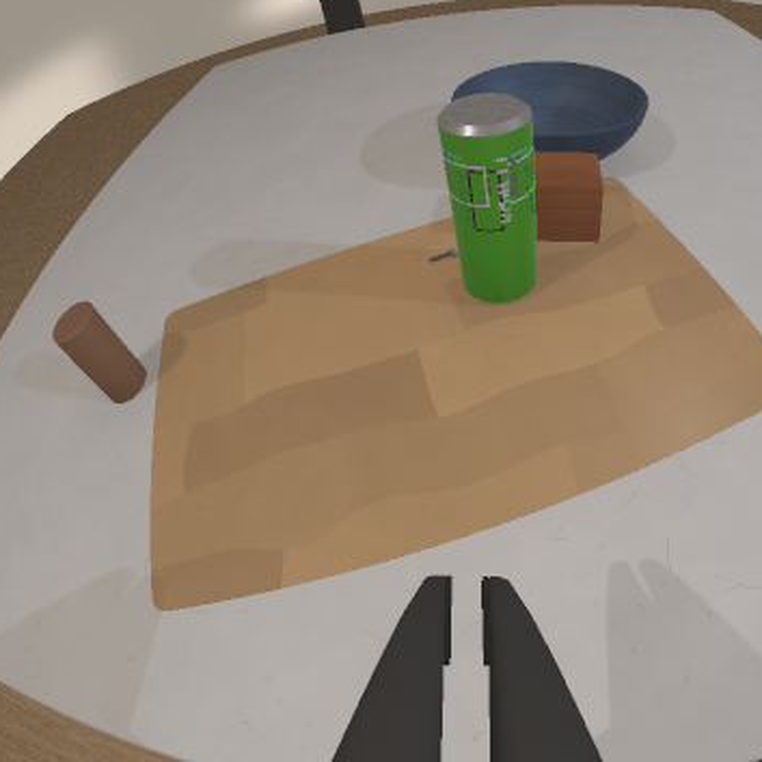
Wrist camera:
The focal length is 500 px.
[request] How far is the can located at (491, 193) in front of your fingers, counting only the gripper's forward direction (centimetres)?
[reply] approx. 19.6 centimeters
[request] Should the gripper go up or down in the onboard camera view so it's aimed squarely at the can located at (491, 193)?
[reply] up
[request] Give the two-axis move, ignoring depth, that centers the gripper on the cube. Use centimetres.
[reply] 7.7 centimeters right, 4.6 centimeters up
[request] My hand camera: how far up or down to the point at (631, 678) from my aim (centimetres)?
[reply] 10.6 centimeters down
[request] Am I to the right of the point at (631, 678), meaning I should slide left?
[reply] no
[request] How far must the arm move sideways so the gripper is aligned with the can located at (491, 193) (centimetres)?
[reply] 1.5 centimeters right
